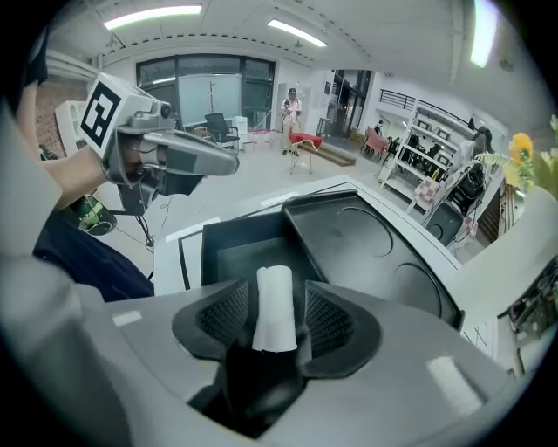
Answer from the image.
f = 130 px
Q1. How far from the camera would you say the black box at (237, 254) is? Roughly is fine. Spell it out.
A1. Eighteen centimetres.

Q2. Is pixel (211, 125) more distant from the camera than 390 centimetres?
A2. No.

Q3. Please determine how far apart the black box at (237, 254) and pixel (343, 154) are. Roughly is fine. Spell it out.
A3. Four hundred ten centimetres.

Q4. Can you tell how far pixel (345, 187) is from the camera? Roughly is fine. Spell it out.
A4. Thirty-nine centimetres.

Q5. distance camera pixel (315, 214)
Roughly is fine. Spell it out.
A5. Sixteen centimetres.

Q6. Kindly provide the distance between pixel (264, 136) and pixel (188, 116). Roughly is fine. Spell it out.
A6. Two hundred eight centimetres.

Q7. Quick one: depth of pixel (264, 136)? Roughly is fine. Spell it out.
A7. Three hundred nineteen centimetres.

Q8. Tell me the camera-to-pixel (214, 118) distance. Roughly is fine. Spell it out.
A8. Two hundred twenty-eight centimetres.

